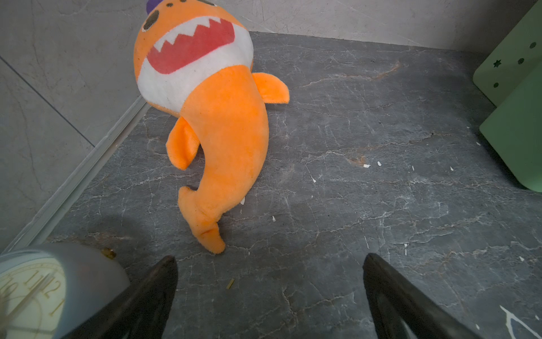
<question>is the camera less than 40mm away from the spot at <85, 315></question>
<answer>nope</answer>
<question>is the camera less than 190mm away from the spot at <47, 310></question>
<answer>yep</answer>
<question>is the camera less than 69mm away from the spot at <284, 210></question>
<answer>nope</answer>
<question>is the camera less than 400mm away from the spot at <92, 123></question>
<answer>yep</answer>
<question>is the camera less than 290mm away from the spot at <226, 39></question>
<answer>yep</answer>
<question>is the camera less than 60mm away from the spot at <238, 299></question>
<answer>nope</answer>
